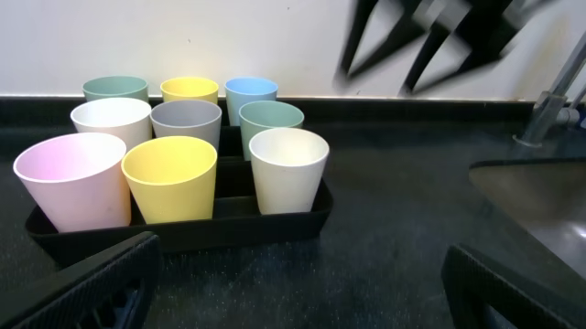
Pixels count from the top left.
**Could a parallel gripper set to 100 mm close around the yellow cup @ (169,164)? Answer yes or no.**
yes

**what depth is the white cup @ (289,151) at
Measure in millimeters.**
316 mm

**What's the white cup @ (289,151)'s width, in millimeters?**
64 mm

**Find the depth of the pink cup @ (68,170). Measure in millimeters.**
259 mm

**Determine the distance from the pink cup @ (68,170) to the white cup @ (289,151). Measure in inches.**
8.1 in

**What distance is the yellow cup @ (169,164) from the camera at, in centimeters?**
28.1 cm

